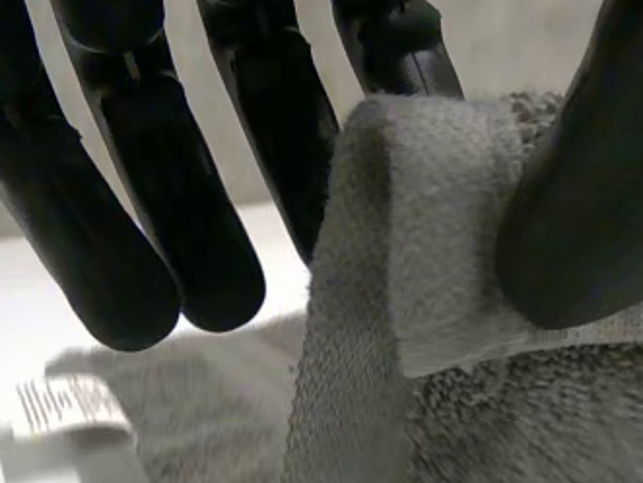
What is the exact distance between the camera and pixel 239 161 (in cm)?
73.7

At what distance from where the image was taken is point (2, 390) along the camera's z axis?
33.9 cm

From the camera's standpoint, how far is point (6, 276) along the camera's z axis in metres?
0.53

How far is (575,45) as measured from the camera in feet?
2.92

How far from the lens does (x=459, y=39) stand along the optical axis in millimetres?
820

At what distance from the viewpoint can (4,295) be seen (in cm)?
48.7

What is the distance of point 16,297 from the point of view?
1.578 feet

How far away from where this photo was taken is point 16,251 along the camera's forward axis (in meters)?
0.61

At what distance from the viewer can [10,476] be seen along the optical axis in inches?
10.50
